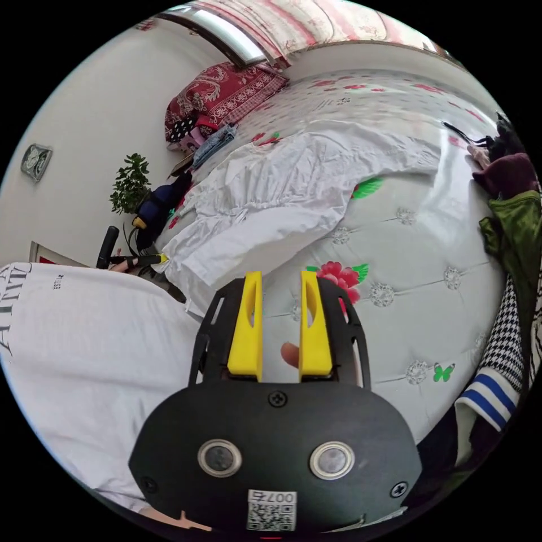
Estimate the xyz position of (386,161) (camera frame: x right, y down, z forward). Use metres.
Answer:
(0.282, -0.286, 0.265)

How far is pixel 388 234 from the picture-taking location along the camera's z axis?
0.767 ft

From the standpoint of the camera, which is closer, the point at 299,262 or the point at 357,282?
the point at 357,282

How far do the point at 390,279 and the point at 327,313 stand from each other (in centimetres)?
21.1

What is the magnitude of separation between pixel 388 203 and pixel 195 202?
79.2 cm

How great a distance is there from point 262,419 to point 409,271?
0.933 ft

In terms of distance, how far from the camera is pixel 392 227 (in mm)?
233

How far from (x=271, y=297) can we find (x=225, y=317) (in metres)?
0.236

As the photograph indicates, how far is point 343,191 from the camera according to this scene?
0.295 metres

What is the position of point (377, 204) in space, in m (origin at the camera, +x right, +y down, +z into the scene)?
(0.211, -0.147, 0.257)

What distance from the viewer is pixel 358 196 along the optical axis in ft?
0.927

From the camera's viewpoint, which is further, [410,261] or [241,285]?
[410,261]

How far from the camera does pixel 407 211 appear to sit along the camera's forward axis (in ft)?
0.728

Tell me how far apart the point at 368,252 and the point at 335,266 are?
0.215ft

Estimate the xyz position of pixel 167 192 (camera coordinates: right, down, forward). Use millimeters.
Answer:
(-640, -525, 771)

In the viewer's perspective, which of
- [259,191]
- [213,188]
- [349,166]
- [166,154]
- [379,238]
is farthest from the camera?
[166,154]

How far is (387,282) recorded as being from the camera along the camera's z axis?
0.714 feet

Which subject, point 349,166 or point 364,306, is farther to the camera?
point 349,166

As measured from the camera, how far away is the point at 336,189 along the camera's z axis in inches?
11.89

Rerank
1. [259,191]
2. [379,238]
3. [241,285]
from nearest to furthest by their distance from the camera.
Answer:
[241,285], [379,238], [259,191]

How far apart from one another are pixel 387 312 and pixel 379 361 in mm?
75

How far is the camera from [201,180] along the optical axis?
2.583 ft

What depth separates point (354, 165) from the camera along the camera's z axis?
0.303 meters
